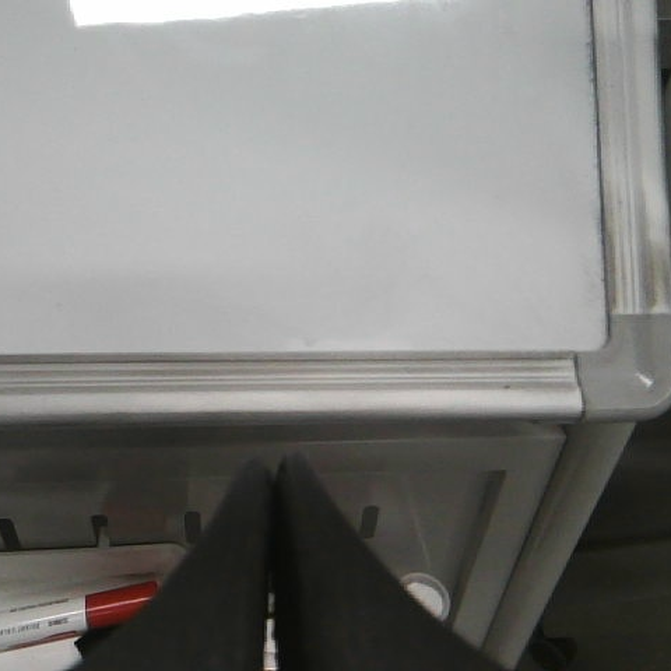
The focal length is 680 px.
1. Is the red cap near x=112, y=607 more or less of a hazard to an arm working on the left side of the view than to one on the right?
[1] more
[2] less
[1]
2. If the image were flipped top to bottom before planning, on which side, right or left, would the red cap near x=112, y=607 appear?
[1] right
[2] left
[2]
